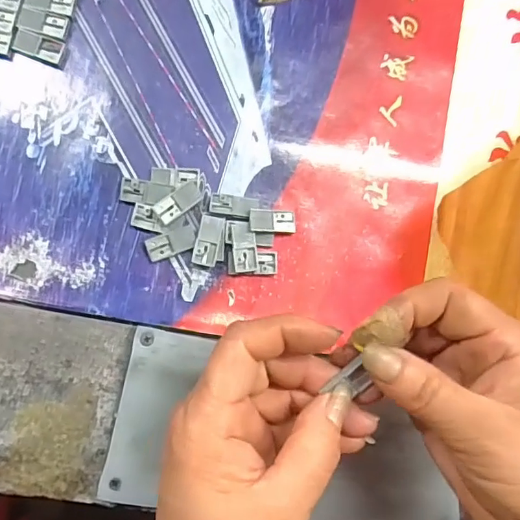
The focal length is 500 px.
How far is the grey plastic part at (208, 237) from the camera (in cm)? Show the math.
Endpoints: (215, 216), (206, 267)
True span ≈ 3.0 cm
Span in the image = √((215 - 206)² + (267 - 216)²) = 52 px
Depth = focal length · true span / span in the image = 500 · 3.0 / 52 = 28.8 cm
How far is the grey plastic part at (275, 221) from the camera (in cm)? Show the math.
Endpoints: (248, 220), (295, 222)
True span ≈ 2.7 cm
Span in the image = √((295 - 248)² + (222 - 220)²) = 47 px
Depth = focal length · true span / span in the image = 500 · 2.7 / 47 = 28.7 cm
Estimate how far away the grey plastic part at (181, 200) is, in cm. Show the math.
Endpoints: (157, 217), (198, 187)
True span ≈ 2.9 cm
Span in the image = √((198 - 157)² + (217 - 187)²) = 51 px
Depth = focal length · true span / span in the image = 500 · 2.9 / 51 = 28.4 cm
